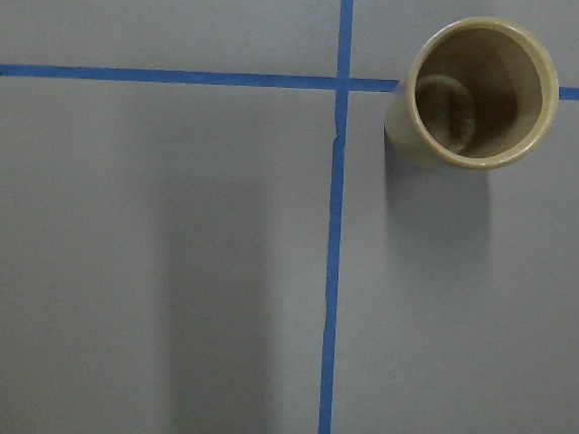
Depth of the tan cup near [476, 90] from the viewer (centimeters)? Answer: ~36.5 centimeters
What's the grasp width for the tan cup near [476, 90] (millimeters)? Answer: ~82 millimeters
